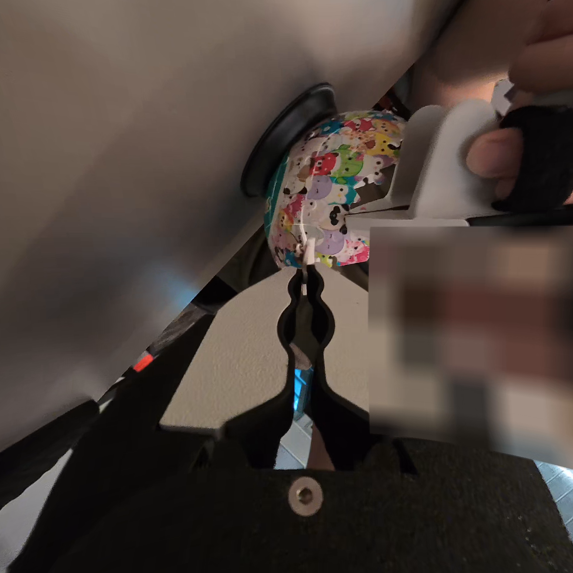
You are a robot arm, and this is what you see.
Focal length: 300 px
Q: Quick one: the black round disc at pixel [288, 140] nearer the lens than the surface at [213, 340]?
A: No.
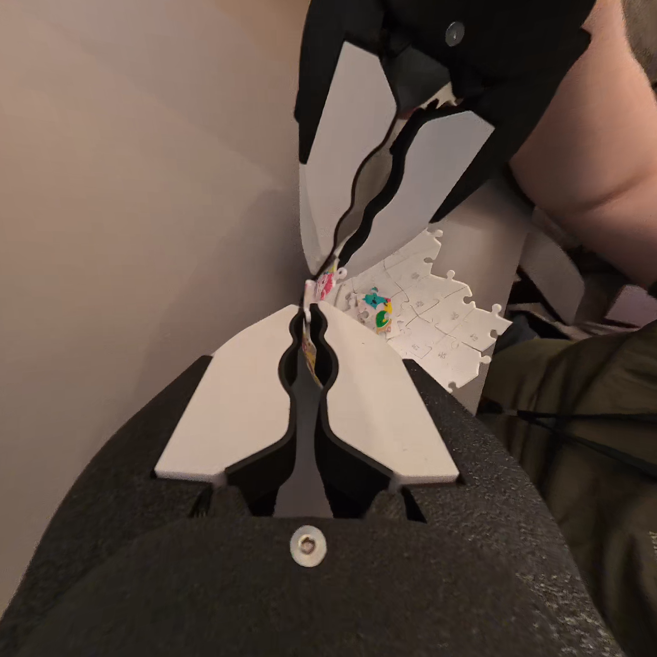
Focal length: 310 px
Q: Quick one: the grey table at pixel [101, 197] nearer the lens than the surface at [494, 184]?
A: Yes.
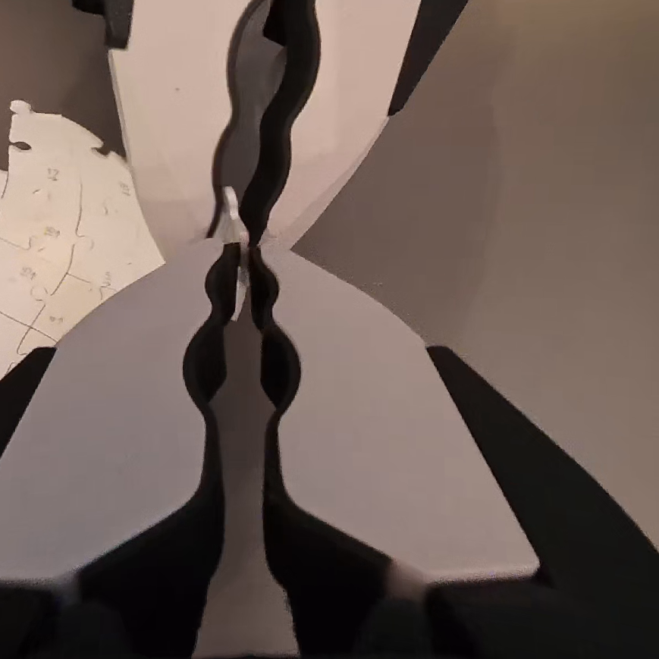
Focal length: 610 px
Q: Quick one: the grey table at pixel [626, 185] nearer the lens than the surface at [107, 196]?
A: No.
